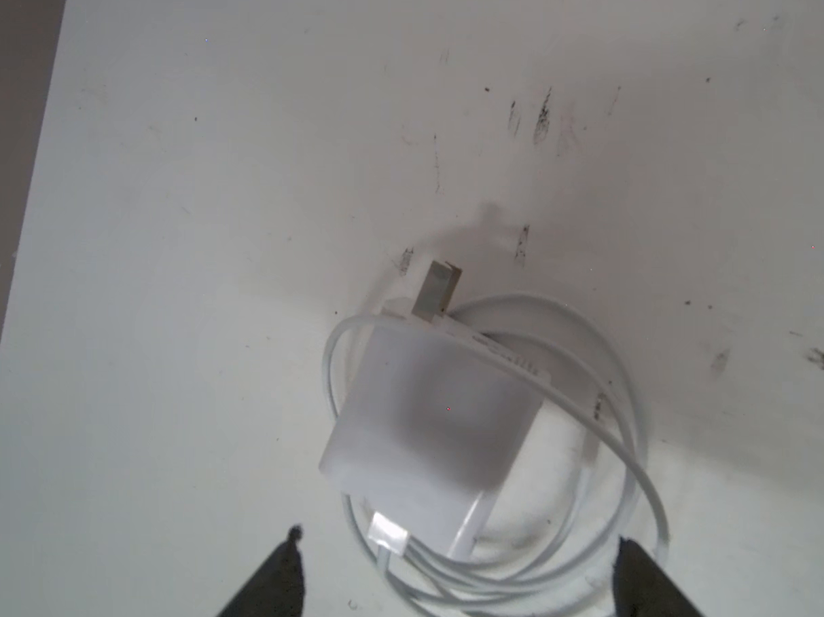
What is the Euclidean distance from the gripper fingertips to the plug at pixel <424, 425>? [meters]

0.036 m

